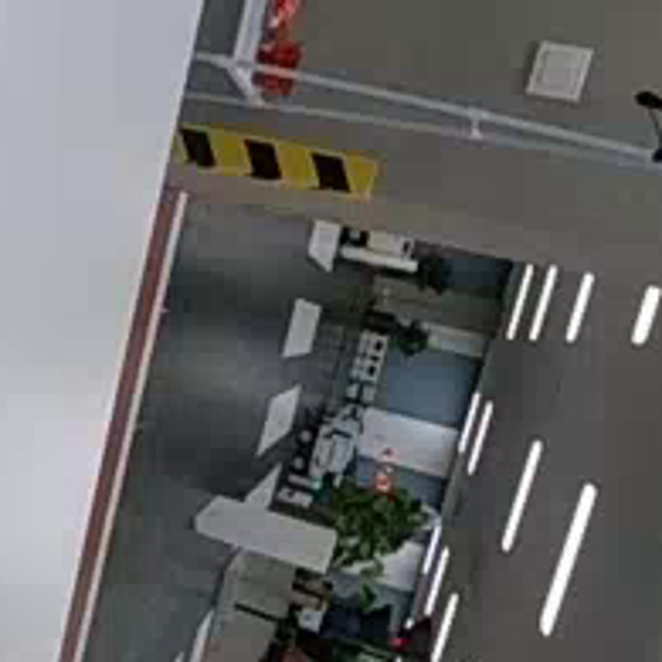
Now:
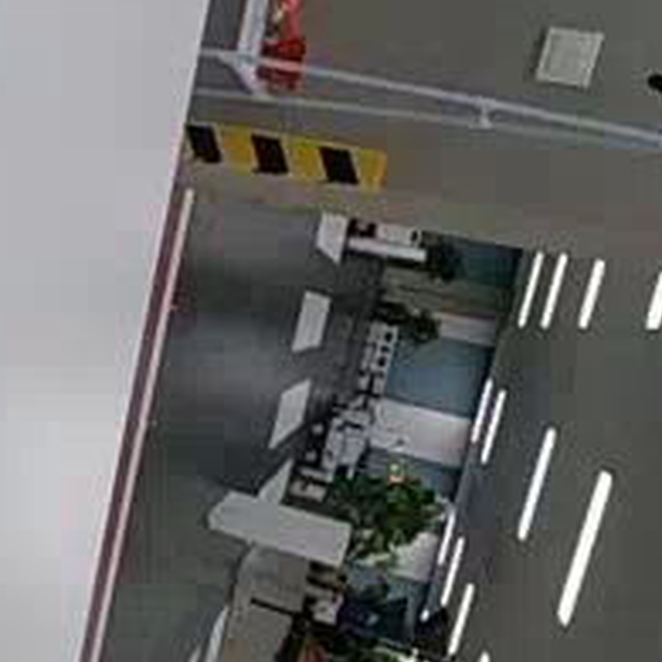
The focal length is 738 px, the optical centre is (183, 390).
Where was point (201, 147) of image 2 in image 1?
[196, 151]
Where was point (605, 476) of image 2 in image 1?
[590, 490]
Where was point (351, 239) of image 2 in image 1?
[343, 247]
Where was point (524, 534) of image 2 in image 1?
[508, 546]
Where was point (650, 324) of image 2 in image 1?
[636, 338]
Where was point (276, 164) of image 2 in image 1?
[270, 170]
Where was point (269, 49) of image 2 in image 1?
[265, 55]
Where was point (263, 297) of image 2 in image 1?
[250, 303]
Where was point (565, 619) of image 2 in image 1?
[547, 630]
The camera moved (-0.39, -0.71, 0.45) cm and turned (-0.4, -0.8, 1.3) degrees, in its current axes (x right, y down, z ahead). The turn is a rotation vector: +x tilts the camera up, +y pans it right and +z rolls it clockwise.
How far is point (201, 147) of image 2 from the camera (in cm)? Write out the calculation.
In image 1: (196, 151)
Lens distortion: small
Corrected for the turn = (196, 151) rotated by (0.4, 0.8, -1.3) degrees = (201, 145)
Disparity in y = 145 - 147 = -2 px, too small to triangulate
Depth by eye ~ 202.3 cm
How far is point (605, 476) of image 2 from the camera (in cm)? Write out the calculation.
In image 1: (590, 490)
Lens distortion: small
Corrected for the turn = (590, 490) rotated by (0.4, 0.8, -1.3) degrees = (605, 476)
Disparity in x = 605 - 605 = 0 px, too small to triangulate
Depth by eye ~ 564.4 cm
